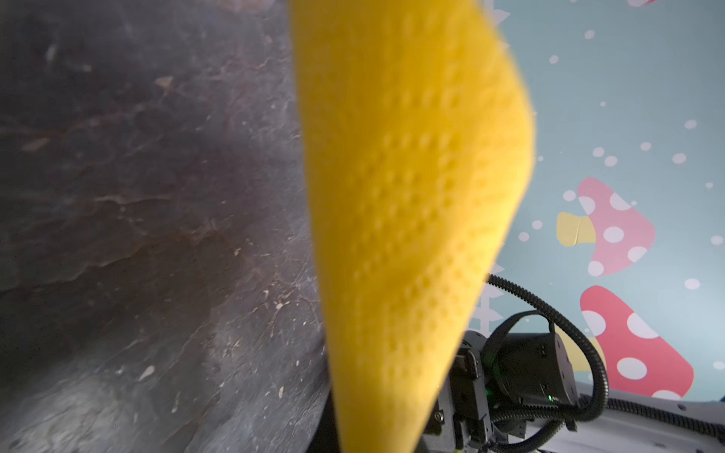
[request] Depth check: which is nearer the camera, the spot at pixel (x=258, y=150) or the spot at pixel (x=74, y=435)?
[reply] Between the spot at pixel (x=258, y=150) and the spot at pixel (x=74, y=435), the lens is nearest to the spot at pixel (x=74, y=435).
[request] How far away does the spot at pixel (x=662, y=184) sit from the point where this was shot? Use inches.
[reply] The spot at pixel (x=662, y=184) is at a depth of 19.1 inches.
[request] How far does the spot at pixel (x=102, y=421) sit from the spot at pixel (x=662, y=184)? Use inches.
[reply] Measured in 3D, the distance from the spot at pixel (x=662, y=184) to the spot at pixel (x=102, y=421) is 30.7 inches.
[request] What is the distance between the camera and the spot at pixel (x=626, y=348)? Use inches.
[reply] In this image, the depth of the spot at pixel (x=626, y=348) is roughly 21.5 inches.
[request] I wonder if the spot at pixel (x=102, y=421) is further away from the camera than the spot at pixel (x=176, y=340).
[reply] No.
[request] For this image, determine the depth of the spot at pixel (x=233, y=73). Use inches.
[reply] The spot at pixel (x=233, y=73) is at a depth of 5.4 inches.
